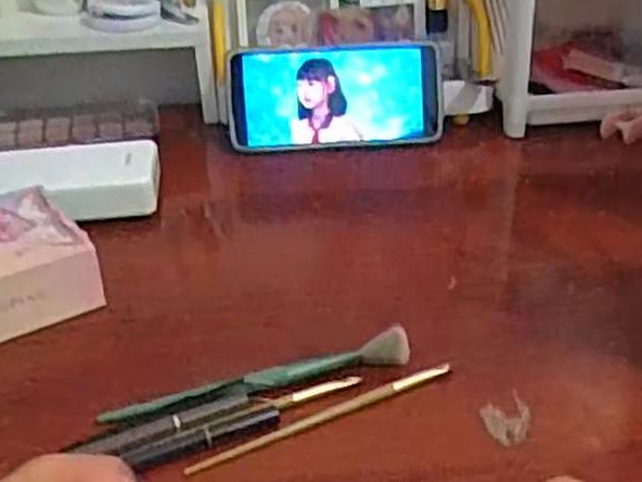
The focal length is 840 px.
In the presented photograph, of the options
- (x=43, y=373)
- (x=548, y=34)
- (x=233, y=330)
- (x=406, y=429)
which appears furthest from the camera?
(x=548, y=34)

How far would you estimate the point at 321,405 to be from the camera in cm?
41.7

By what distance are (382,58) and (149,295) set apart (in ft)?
0.860

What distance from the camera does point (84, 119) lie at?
697 millimetres

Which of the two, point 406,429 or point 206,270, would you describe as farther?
point 206,270

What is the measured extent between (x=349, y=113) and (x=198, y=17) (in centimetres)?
15.5

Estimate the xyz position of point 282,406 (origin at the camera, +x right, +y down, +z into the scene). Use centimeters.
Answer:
(-1.9, 8.0, 41.2)

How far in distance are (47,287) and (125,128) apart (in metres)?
0.247

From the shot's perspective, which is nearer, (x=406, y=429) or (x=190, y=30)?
(x=406, y=429)

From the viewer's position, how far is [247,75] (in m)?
0.645

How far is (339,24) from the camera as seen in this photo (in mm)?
745

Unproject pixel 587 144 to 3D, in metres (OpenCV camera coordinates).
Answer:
(0.217, -0.078, 0.680)

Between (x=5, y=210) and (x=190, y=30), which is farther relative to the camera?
(x=190, y=30)

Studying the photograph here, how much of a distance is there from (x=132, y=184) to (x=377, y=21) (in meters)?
0.298

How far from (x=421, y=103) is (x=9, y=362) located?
0.358m

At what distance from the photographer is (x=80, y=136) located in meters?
0.685

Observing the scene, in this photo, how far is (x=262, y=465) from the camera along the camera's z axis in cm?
39.1

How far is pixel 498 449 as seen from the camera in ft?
1.300

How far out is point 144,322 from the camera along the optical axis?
0.515 m

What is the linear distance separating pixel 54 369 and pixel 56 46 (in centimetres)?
31.0

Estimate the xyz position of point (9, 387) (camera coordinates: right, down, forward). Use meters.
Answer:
(-0.170, 0.080, 0.472)

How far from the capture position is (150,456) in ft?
1.243

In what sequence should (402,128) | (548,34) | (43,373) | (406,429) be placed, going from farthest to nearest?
(548,34), (402,128), (43,373), (406,429)
